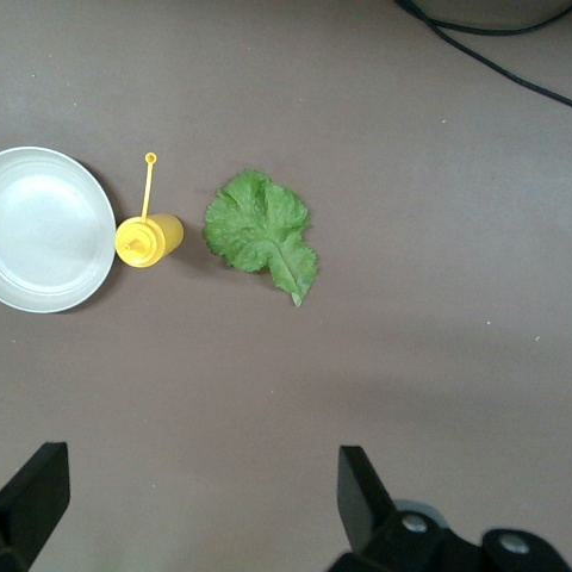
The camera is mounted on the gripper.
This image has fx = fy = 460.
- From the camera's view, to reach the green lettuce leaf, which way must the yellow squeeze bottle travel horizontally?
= right
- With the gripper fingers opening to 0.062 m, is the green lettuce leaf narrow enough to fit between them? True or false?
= False.
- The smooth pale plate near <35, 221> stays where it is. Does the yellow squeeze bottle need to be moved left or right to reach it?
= left
